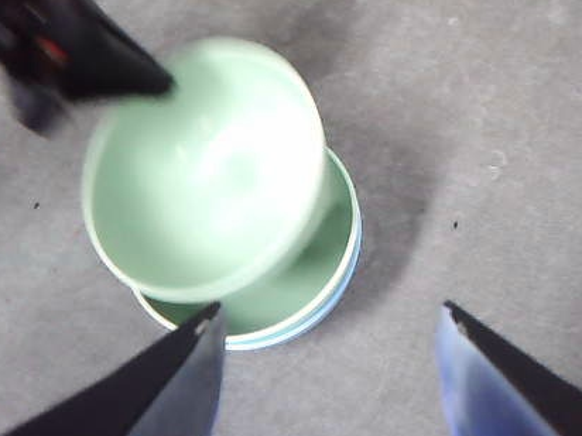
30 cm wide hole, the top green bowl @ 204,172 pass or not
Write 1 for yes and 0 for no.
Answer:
1
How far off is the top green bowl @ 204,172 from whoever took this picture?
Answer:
About 36.4 cm.
